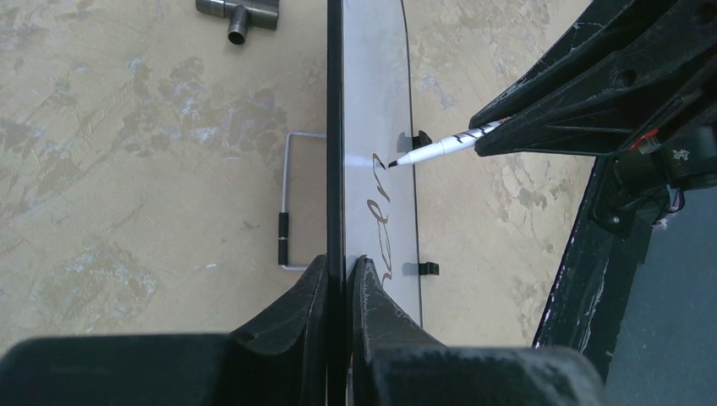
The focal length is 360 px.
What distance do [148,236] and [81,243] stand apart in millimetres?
55

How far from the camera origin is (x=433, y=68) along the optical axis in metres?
0.491

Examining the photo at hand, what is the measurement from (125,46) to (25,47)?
0.084m

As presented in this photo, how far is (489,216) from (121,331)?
16.59 inches

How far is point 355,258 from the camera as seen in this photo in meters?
0.137

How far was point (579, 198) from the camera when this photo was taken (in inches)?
20.65

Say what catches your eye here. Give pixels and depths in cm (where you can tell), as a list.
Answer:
- grey metal T-piece (238, 11)
- wire stand (284, 237)
- marker (440, 146): 21.8 cm

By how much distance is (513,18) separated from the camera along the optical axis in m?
0.557

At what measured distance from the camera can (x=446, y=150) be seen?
21.8 cm

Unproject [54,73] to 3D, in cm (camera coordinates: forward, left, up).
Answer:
(35.2, 30.3, 13.0)

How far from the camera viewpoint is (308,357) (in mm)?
84

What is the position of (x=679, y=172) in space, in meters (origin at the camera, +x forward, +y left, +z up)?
(0.441, -0.387, 0.041)

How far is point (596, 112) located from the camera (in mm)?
191

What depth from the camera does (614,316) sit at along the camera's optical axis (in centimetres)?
49.1

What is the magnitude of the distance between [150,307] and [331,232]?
298 mm

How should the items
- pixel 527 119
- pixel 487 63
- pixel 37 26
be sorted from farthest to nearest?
pixel 487 63, pixel 37 26, pixel 527 119

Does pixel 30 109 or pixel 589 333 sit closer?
pixel 30 109
